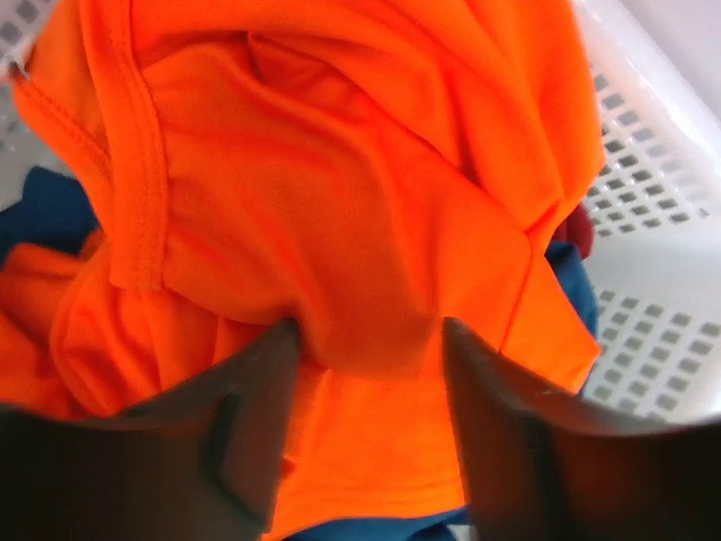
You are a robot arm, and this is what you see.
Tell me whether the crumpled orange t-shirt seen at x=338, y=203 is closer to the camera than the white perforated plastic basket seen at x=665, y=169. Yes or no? Yes
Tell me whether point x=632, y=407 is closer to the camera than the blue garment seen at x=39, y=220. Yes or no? No
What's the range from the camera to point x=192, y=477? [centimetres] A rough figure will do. 6 cm
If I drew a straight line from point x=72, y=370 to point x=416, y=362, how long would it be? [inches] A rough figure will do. 4 in
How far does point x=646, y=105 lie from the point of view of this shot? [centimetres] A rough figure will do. 18 cm
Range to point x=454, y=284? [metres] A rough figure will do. 0.14 m
